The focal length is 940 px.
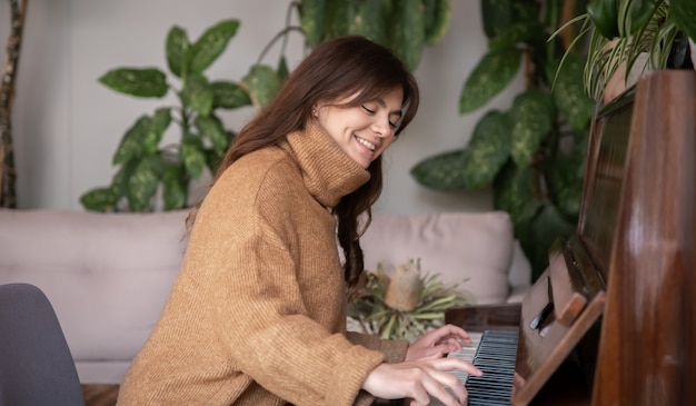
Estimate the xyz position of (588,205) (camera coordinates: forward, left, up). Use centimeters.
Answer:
(161, -41, 0)

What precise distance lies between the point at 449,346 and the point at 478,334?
0.21 meters

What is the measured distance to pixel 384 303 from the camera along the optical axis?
257 cm

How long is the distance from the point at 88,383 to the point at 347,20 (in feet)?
5.82

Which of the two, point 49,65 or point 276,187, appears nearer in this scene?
point 276,187

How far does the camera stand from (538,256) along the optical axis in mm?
3594

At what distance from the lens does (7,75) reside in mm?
3842

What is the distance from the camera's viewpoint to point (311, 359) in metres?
1.26

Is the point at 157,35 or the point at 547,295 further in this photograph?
the point at 157,35

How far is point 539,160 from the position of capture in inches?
154

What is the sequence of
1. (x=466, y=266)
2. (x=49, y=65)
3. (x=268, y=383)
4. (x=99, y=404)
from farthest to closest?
1. (x=49, y=65)
2. (x=466, y=266)
3. (x=99, y=404)
4. (x=268, y=383)

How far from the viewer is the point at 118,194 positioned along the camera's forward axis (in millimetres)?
3807

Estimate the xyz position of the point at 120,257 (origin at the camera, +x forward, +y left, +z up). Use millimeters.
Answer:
(3217, 776, -186)

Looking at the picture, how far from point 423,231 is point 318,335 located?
2.01 meters

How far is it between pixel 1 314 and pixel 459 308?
960 millimetres

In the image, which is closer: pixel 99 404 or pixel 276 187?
pixel 276 187

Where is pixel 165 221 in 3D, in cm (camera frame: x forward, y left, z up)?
(328, 64, -7)

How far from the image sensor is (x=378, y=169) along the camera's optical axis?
2.02m

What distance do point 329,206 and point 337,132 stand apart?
0.14 metres

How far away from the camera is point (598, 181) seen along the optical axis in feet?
4.86

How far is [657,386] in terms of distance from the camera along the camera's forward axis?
101 cm

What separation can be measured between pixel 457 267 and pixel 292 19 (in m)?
1.76

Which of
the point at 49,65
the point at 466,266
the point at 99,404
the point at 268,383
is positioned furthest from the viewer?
the point at 49,65
